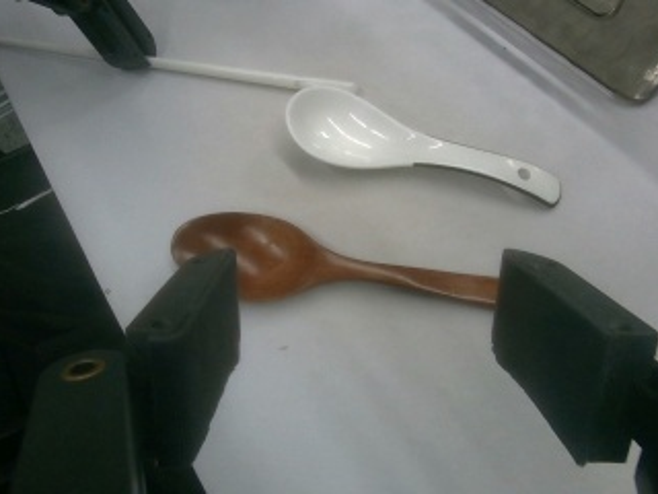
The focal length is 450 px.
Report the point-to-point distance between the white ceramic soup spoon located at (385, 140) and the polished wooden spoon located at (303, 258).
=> about 7.2 cm
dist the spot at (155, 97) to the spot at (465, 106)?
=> about 17.6 cm
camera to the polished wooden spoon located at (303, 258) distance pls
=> about 19.4 cm
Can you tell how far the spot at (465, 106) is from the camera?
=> about 23.7 cm
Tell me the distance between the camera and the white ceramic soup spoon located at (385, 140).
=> about 21.8 cm
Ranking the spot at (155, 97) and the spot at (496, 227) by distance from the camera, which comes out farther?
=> the spot at (155, 97)
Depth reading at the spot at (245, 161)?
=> about 23.5 cm
